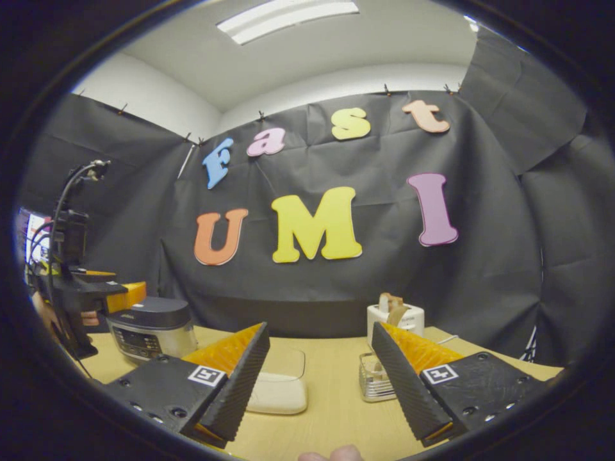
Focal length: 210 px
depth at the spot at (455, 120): 27.4 in.
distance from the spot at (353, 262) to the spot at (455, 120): 38.7 in.
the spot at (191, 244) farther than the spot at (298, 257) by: 6.6 in.
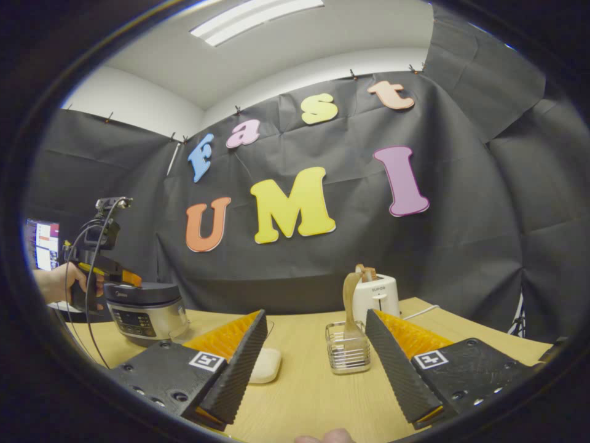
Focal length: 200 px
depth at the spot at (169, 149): 49.0 in.
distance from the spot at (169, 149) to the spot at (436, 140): 69.3 in.
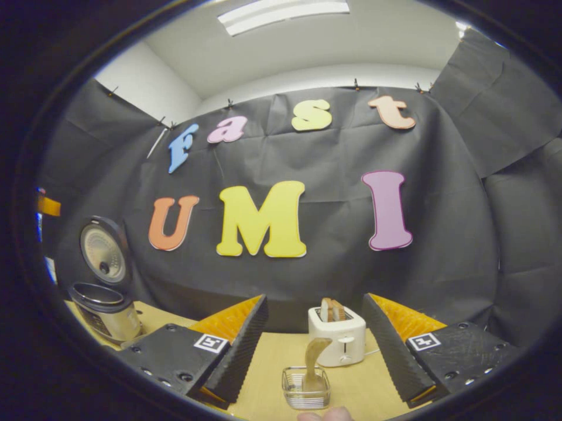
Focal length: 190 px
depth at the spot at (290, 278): 24.0 in.
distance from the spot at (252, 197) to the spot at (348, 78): 71.5 in.
